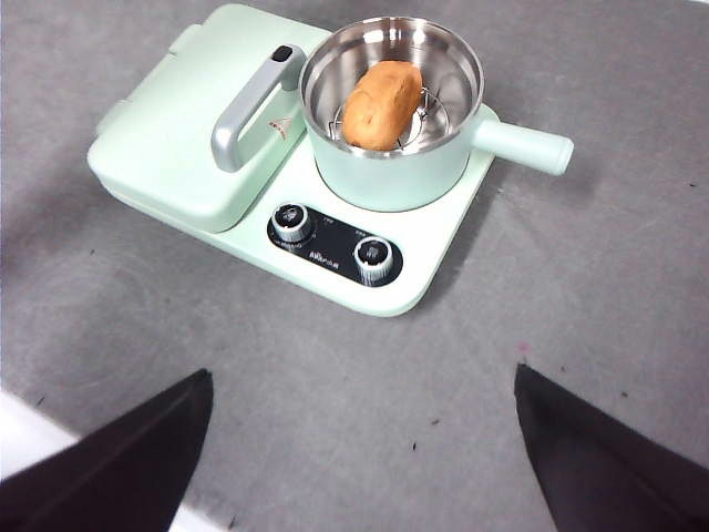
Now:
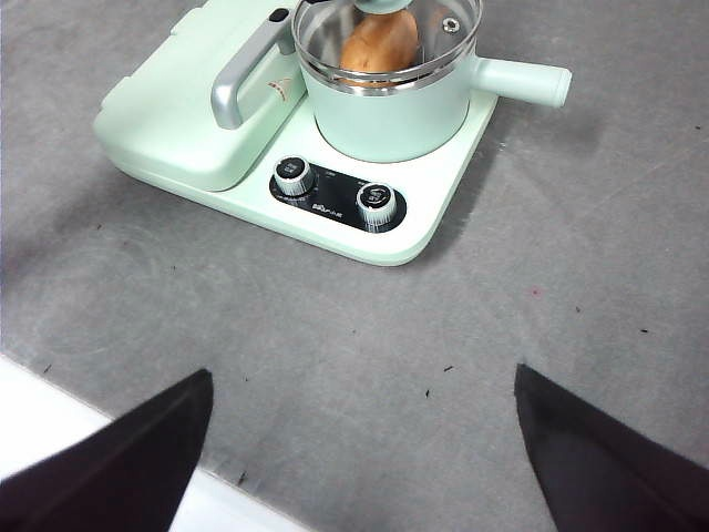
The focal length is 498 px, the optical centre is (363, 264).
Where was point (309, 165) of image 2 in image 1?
[308, 212]
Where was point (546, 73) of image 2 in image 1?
[549, 142]
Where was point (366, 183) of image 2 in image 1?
[364, 235]
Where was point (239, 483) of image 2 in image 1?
[230, 527]
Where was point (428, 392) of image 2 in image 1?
[414, 446]
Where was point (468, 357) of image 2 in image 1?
[454, 412]
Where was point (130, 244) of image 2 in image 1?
[123, 273]
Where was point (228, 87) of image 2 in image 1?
[229, 131]
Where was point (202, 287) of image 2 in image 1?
[196, 323]
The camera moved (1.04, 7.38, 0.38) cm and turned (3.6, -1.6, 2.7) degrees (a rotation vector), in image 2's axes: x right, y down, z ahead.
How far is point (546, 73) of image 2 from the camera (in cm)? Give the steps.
Match in image 1: (549, 142)
Lens distortion: small
Without the rotation = (549, 142) rotated by (-3.6, 1.6, -2.7) degrees = (557, 165)
Shift in y = 165 - 73 = 92 px
Pixels from centre = 165 - 264 = -99 px
Depth = (focal length × move down - pixels from centre × move ahead) / shift = (498 × 7.38 - (-99) × 0.38) / 92 = (3675.24 - (-37.62)) / 92 = 3712.86 / 92 = 40.4 cm
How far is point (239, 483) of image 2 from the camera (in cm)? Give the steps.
Match in image 1: (230, 527)
Lens distortion: small
Without the rotation = (230, 527) rotated by (-3.6, 1.6, -2.7) degrees = (254, 572)
Shift in y = 572 - 483 = 89 px
Pixels from centre = 572 - 264 = 308 px
Depth = (focal length × move down - pixels from centre × move ahead) / shift = (498 × 7.38 - 308 × 0.38) / 89 = (3675.24 - 117.04) / 89 = 3558.2 / 89 = 40.0 cm
